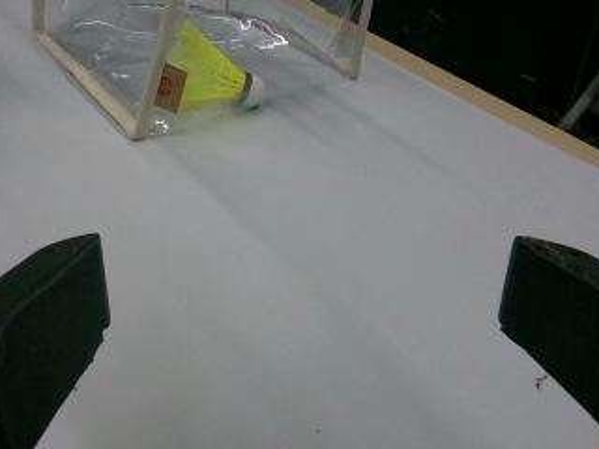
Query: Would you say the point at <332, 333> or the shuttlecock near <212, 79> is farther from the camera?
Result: The shuttlecock near <212, 79>
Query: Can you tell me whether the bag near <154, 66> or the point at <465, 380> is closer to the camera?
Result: The point at <465, 380>
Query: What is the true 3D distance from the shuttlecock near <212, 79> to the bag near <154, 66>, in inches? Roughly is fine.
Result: Around 2 inches
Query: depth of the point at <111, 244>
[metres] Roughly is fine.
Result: Around 0.23 metres
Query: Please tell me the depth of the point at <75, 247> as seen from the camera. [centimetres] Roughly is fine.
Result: Around 8 centimetres
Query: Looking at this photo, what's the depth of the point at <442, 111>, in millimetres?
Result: Around 413 millimetres
